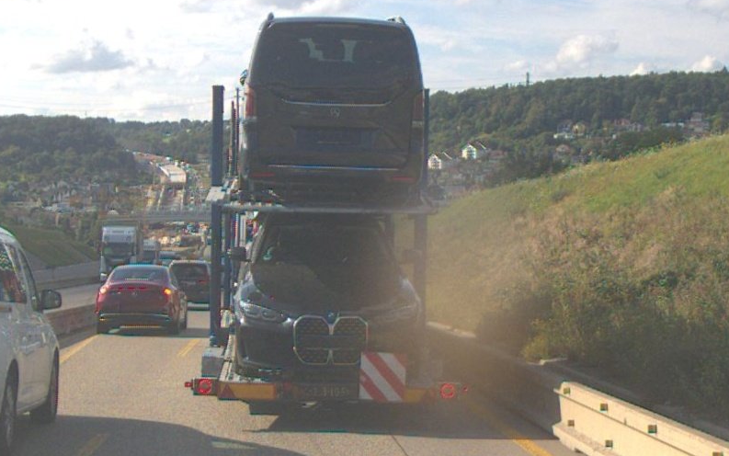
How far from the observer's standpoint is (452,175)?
14356 millimetres

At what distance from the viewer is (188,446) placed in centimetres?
1265

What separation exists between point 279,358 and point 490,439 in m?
2.22

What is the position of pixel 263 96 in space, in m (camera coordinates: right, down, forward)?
(-0.97, -1.20, 14.28)

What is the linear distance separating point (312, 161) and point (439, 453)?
3421 millimetres

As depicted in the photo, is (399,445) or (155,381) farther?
(155,381)

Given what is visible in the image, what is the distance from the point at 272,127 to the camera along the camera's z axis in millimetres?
14286

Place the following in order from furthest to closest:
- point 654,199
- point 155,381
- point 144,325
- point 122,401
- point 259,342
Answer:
point 654,199 → point 144,325 → point 155,381 → point 122,401 → point 259,342

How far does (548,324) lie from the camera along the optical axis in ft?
79.1

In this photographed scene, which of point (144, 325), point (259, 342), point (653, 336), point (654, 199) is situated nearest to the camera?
point (259, 342)

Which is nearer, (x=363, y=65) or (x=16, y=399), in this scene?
(x=16, y=399)

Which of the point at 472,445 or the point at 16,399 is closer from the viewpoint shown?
the point at 16,399

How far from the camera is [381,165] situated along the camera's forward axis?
47.2 ft

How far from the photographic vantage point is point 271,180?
14.7 metres

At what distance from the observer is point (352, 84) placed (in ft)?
46.9

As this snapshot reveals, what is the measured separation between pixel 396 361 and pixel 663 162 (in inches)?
1853

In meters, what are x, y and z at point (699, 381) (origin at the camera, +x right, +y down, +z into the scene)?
(3.49, 1.54, 15.70)

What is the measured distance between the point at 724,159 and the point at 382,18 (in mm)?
37904

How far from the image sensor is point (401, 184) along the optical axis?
14.6 m

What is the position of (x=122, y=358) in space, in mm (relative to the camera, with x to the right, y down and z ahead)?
(-3886, 1992, 23622)

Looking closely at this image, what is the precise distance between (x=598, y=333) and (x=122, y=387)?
763 cm

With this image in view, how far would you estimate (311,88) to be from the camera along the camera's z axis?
14284 millimetres

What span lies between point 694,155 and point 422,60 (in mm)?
42813
